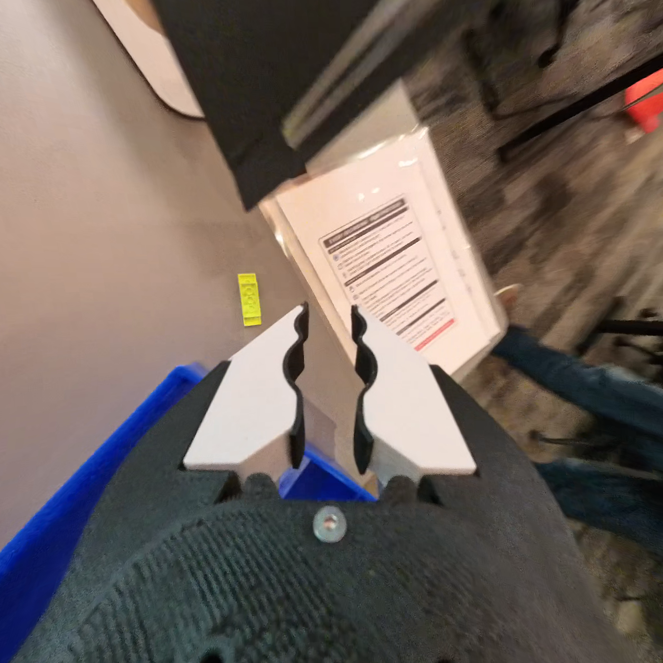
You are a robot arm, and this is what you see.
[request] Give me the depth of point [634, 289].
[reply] Approximately 192.9 cm
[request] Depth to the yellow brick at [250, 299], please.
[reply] Approximately 25.9 cm
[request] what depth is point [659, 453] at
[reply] Approximately 76.1 cm
